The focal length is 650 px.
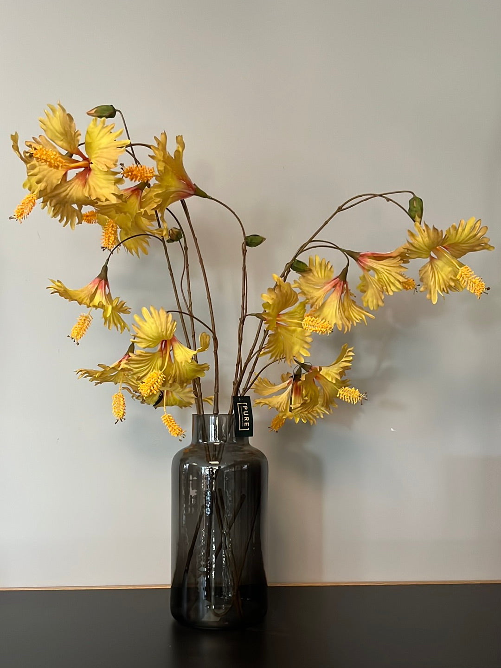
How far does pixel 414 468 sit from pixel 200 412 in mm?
434

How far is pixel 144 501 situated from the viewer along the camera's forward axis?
3.61 ft

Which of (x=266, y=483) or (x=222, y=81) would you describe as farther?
(x=222, y=81)

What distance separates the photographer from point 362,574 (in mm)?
1125

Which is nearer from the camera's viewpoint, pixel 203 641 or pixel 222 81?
pixel 203 641

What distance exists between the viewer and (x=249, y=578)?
3.00 ft

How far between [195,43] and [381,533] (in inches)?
36.5

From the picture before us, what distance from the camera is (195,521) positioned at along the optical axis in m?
0.91

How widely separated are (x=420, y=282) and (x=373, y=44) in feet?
1.49

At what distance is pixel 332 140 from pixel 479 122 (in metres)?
0.28

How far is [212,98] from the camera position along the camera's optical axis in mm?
1168

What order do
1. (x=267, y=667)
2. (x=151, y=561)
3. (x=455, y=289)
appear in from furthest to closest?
(x=151, y=561), (x=455, y=289), (x=267, y=667)

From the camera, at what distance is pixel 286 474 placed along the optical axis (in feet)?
3.69

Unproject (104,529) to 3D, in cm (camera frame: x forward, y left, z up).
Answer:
(109, 24, -33)

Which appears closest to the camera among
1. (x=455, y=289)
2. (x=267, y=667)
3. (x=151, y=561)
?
(x=267, y=667)

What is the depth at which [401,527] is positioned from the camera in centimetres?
114

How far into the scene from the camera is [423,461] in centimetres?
116

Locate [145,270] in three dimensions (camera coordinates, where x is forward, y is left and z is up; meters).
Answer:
(1.14, 0.18, 0.11)

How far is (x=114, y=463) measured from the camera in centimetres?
110

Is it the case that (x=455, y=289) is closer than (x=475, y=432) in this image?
Yes

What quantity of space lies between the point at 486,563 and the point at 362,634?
0.38 m

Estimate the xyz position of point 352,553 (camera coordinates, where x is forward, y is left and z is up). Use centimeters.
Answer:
(113, -18, -38)

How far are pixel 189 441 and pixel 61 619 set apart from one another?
33 cm
